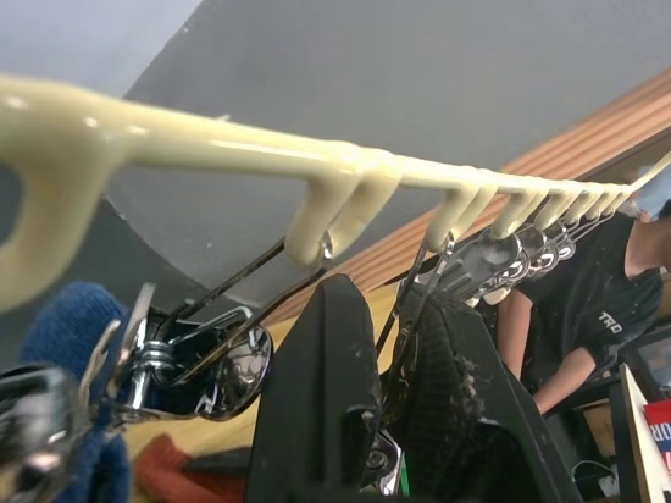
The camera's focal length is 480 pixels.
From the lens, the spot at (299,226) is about 0.087 m away.
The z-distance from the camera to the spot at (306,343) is 0.075 m.
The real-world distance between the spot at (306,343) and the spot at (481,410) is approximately 0.028 m.
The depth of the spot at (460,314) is 0.081 m.
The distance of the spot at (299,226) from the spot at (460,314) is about 0.032 m.
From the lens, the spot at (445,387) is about 0.070 m away.
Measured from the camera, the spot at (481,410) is 0.064 m away.
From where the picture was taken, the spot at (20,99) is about 0.062 m away.
